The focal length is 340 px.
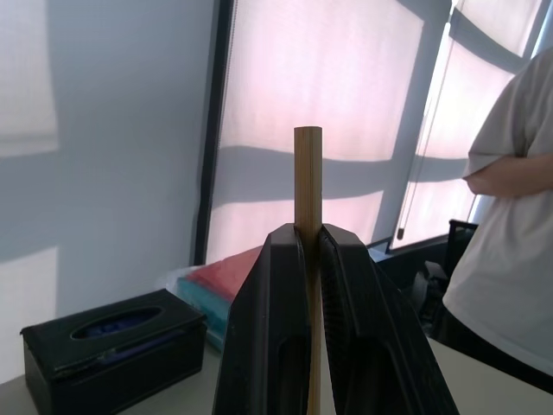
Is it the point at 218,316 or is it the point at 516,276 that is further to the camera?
the point at 516,276

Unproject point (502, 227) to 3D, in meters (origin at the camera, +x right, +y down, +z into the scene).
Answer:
(0.504, 0.038, 0.746)

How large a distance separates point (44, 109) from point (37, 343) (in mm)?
390

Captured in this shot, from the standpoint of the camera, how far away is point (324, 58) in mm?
1034

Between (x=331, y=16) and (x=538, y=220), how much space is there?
2.512ft

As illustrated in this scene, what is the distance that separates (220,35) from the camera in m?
0.802

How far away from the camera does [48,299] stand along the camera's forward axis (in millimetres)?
662

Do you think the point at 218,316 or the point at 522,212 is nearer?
the point at 218,316

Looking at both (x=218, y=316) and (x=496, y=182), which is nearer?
(x=218, y=316)

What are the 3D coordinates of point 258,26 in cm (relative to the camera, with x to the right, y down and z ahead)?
(-4.0, -46.6, 85.3)

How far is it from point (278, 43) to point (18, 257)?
0.769 m

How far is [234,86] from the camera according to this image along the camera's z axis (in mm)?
866

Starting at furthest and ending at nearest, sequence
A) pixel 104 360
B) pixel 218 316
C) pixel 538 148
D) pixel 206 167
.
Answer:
pixel 206 167
pixel 538 148
pixel 218 316
pixel 104 360

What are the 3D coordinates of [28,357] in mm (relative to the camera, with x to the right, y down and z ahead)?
(-287, 171, 395)

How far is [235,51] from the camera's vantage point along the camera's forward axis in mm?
835

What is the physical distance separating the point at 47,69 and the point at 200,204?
0.452m

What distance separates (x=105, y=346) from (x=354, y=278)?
422 mm

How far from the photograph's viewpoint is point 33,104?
558mm

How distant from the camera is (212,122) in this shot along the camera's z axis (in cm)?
85.5

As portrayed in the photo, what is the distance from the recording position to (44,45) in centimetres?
54.8

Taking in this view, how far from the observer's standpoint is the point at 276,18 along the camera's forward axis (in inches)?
34.65

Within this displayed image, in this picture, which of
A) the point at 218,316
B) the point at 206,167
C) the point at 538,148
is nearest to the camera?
the point at 218,316
